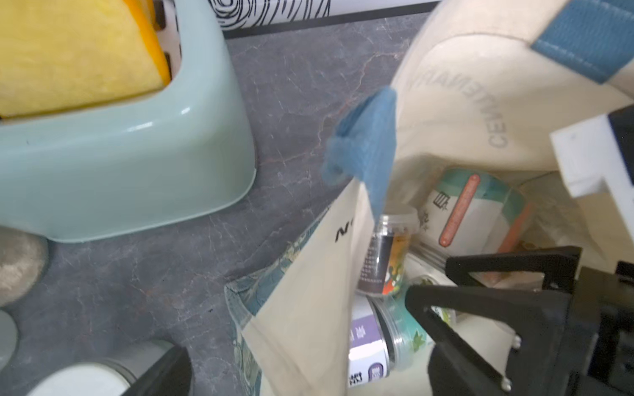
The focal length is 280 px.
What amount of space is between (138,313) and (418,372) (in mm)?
279

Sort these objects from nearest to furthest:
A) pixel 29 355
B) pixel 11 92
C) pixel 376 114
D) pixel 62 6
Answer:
pixel 376 114 < pixel 62 6 < pixel 11 92 < pixel 29 355

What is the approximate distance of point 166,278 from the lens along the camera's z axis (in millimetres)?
290

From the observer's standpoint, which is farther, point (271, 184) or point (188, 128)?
point (271, 184)

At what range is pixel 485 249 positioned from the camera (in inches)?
9.27

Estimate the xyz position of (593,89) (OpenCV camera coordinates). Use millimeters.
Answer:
(134, -49, 143)

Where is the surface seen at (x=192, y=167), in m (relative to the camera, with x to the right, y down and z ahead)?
(-0.093, -0.021, 0.211)

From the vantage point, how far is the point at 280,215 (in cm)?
31.6

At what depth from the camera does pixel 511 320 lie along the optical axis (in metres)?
0.134

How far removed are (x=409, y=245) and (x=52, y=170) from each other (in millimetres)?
261

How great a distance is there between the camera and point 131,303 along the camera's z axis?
0.923 ft

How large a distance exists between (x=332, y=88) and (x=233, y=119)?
0.616ft

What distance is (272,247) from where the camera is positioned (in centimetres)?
30.6

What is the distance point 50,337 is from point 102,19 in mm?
290

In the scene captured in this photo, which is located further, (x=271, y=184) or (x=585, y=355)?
(x=271, y=184)

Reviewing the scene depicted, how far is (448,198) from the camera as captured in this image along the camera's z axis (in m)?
0.251

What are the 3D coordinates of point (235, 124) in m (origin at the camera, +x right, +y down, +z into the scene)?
(-0.064, -0.053, 0.220)

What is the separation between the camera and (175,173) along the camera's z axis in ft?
0.683

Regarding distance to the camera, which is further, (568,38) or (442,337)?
(442,337)

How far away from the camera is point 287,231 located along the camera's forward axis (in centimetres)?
31.2

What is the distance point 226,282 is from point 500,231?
0.256m

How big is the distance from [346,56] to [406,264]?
0.264 meters

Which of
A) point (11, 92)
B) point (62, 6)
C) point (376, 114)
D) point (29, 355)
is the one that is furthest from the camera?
point (29, 355)
